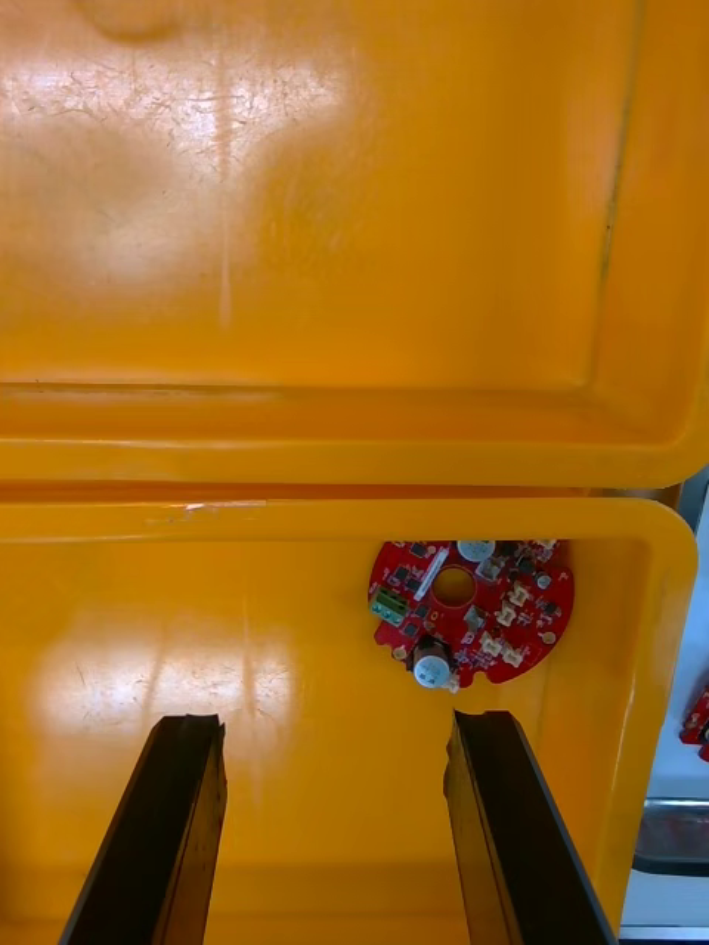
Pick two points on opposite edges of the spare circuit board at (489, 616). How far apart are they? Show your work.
Actual size ≈ 8.8 cm
Edge pixels: (375, 616), (570, 616)
Apparent size = 570 − 375 = 195 px
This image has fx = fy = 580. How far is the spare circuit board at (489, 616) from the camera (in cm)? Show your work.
Distance from the camera = focal length × actual size / apparent size = 580 × 8.8 / 195 = 26.2 cm
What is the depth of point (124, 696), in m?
0.287
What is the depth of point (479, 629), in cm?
26.5
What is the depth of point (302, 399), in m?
0.238
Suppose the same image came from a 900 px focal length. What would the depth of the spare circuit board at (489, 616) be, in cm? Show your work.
Distance from the camera = focal length × actual size / apparent size = 900 × 8.8 / 195 = 40.6 cm
